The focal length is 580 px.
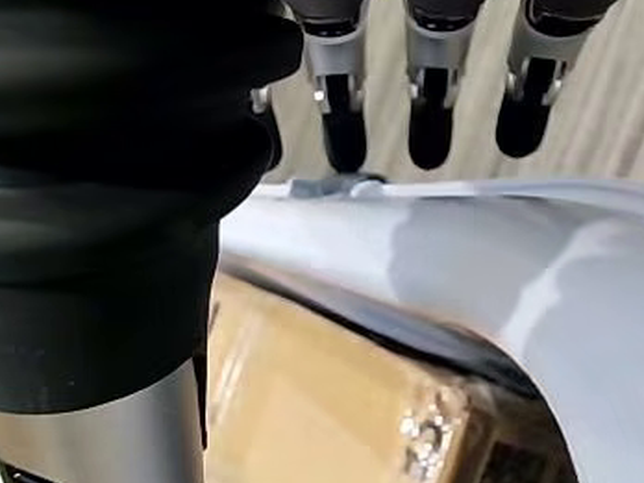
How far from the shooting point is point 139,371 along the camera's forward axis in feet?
0.225

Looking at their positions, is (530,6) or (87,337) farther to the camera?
(530,6)

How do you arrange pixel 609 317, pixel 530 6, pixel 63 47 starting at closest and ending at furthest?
pixel 63 47 → pixel 609 317 → pixel 530 6

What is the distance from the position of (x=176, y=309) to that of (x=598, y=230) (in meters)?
0.074

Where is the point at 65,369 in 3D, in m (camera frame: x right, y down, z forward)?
(-0.027, 0.014, 0.065)

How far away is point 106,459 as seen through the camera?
0.242 ft

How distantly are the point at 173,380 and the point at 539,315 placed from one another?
0.207ft

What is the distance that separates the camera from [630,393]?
0.083 meters

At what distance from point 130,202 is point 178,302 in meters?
0.014

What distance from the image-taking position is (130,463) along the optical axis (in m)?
0.075

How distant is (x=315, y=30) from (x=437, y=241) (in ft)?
0.207

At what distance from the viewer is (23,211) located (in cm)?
5.5

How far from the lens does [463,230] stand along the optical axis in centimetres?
12.3

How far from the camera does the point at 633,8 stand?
587 mm

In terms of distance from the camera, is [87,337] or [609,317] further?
[609,317]

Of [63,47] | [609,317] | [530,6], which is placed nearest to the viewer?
[63,47]

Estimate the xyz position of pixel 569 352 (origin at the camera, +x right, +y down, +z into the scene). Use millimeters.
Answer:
(42, 19, 93)

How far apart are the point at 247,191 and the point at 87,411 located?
3.1 centimetres

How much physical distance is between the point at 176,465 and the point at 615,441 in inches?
2.50

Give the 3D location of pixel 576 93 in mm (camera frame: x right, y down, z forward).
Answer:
(285, -165, 627)

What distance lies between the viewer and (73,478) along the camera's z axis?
75mm

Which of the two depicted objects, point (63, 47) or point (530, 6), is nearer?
point (63, 47)

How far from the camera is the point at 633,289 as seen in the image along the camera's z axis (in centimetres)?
8.9
